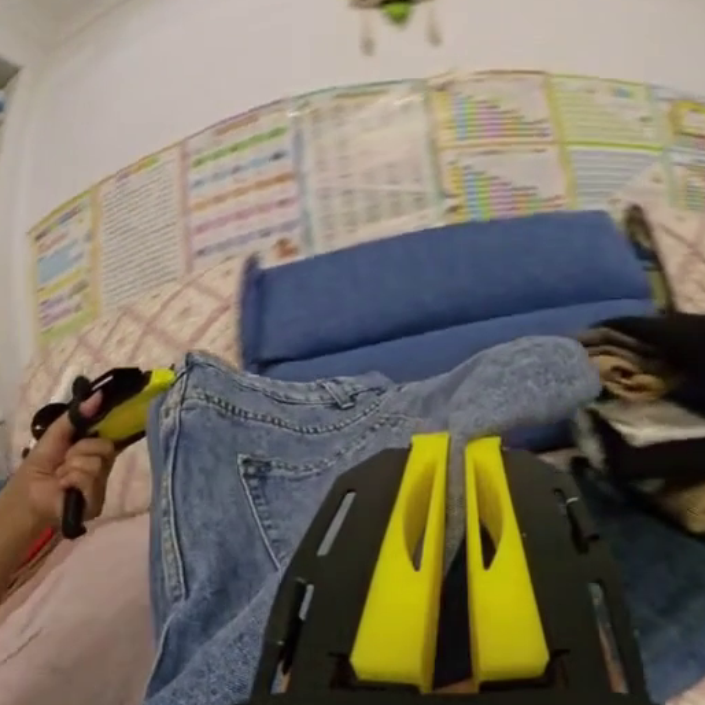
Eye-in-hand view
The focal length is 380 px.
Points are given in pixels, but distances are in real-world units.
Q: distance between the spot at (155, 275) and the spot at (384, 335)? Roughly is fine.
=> That's roughly 5 ft.
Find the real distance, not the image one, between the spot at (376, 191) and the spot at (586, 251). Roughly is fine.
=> About 3 ft apart.
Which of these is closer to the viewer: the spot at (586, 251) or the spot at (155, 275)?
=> The spot at (586, 251), by the look of it.
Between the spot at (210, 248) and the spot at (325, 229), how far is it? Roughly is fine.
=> Looks like 2 ft.
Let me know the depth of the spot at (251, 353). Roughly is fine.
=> I'd estimate 5 ft.
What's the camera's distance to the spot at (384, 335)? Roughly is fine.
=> About 4 ft.
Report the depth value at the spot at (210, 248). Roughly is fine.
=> Its depth is about 7 ft.
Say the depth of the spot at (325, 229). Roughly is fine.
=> 6 ft or so.
